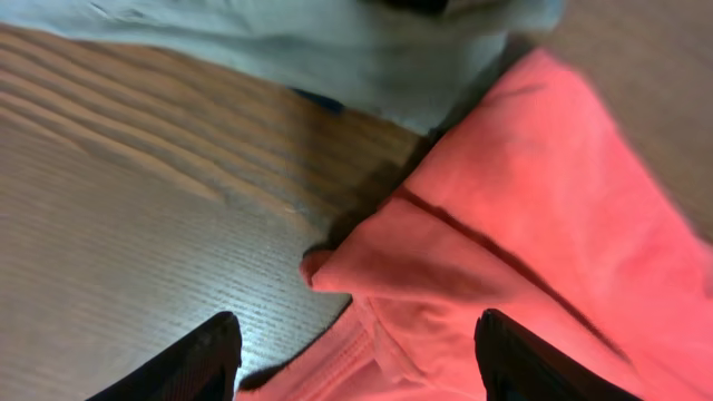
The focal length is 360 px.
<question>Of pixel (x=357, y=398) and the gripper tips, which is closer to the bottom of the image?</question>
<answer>Pixel (x=357, y=398).</answer>
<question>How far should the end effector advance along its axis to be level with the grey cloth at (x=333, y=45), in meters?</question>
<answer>0.105m.</answer>
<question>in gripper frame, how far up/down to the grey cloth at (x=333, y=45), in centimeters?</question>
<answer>6.4cm up.</answer>
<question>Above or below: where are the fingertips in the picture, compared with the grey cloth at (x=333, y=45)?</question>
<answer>Below.</answer>
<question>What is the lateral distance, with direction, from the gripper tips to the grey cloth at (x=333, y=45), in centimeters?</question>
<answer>1.1cm left.</answer>
